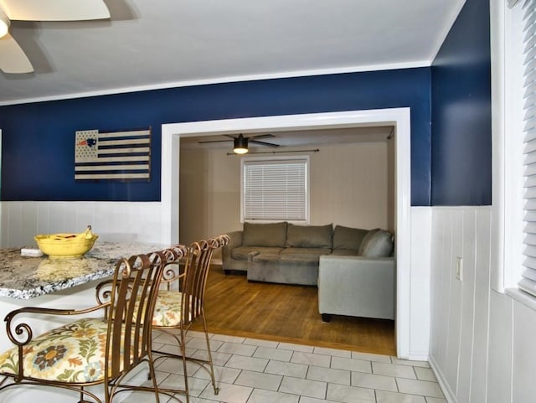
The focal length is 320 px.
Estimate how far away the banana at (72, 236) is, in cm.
167.5
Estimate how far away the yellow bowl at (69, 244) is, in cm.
161.6
